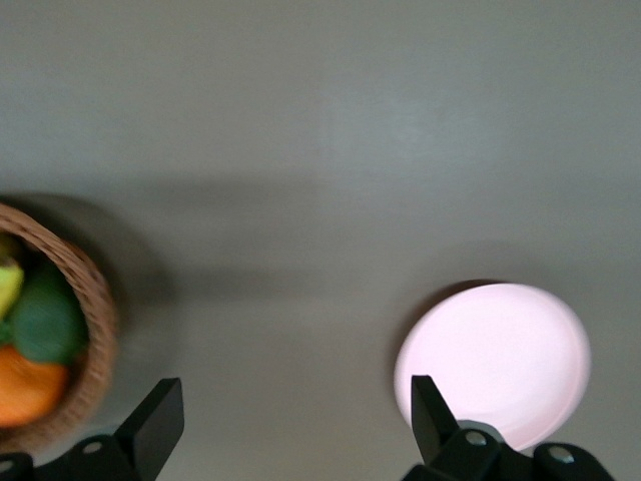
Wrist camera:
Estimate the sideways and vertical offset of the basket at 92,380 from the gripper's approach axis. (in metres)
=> Left: 0.191 m, down: 0.082 m.
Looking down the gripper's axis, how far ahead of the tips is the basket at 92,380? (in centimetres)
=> 16.8 cm.
